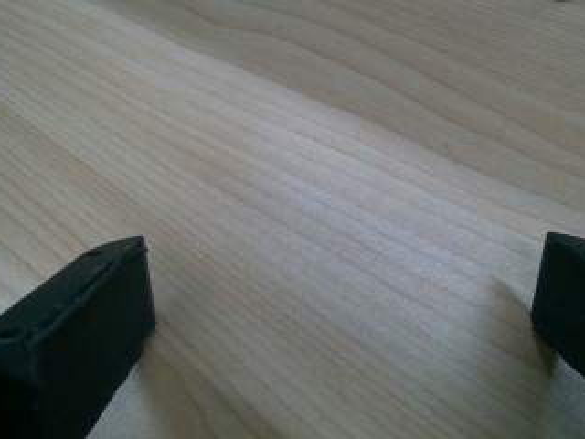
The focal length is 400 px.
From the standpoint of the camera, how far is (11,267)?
10.6cm

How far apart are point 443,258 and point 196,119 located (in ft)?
0.279

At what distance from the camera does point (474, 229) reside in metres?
0.107

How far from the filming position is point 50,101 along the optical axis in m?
0.132

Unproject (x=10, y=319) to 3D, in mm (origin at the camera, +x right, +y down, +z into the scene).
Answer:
(-39, 14, 56)

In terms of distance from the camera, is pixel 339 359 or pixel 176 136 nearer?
pixel 339 359

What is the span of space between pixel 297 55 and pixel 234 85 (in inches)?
0.98

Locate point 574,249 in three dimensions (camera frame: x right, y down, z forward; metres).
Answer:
(0.052, 0.006, 0.071)

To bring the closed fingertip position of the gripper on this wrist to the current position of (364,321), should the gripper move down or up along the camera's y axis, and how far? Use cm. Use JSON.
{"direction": "down", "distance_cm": 1.9}

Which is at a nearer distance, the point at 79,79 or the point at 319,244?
the point at 319,244

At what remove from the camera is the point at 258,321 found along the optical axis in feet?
0.322

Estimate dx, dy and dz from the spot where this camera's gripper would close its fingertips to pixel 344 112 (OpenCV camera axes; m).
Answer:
(0.003, -0.041, 0.015)

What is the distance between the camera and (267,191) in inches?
4.51

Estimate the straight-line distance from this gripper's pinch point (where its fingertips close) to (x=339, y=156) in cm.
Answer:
2.6

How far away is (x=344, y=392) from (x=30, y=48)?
15.4 centimetres

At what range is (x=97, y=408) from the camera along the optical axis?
0.066 m

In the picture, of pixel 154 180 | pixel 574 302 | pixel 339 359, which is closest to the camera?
pixel 574 302

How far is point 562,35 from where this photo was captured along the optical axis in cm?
14.0

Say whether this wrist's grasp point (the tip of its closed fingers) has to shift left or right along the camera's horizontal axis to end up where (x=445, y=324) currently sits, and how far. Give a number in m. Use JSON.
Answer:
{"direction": "right", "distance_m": 0.024}

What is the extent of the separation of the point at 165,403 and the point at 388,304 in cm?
5.7

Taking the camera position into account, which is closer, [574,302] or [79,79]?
[574,302]

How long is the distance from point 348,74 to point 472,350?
94mm

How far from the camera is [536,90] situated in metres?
0.129

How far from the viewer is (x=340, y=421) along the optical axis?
8.7 centimetres

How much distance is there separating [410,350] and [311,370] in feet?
0.079

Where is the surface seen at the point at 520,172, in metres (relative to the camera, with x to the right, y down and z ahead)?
(0.068, -0.014, 0.115)

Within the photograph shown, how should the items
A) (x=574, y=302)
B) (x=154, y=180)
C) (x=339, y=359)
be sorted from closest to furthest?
1. (x=574, y=302)
2. (x=339, y=359)
3. (x=154, y=180)
